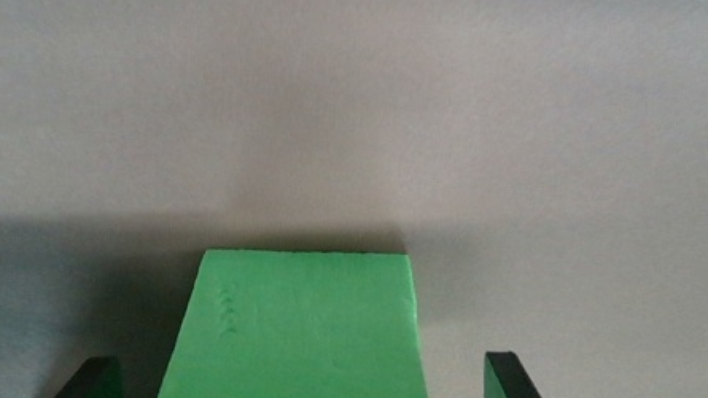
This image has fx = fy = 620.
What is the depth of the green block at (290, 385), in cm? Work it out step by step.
True span ≈ 5.5 cm
Endpoints: (163, 385), (424, 385)
Apparent span = 424 - 163 = 261 px
Distance from the camera = focal length × true span / apparent span = 620 × 5.5 / 261 = 13.1 cm
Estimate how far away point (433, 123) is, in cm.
16.5
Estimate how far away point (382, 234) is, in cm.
17.8
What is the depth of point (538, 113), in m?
0.165
